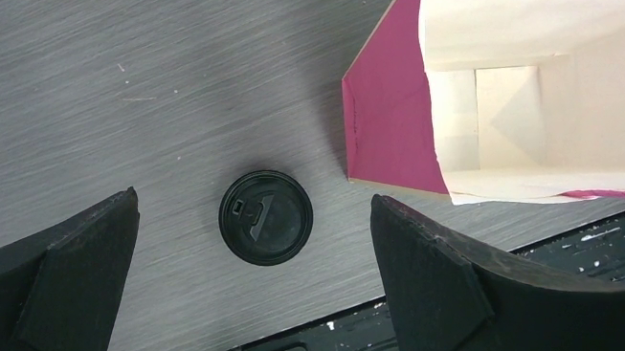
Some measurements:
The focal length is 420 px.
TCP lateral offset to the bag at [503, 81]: right by 26.2 centimeters
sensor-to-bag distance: 43.6 centimeters
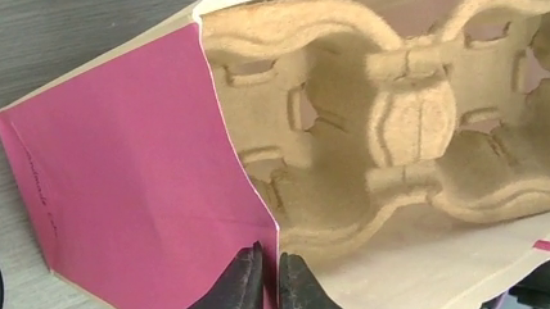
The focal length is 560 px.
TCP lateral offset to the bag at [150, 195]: left by 4.0 centimeters
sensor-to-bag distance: 18.7 centimeters
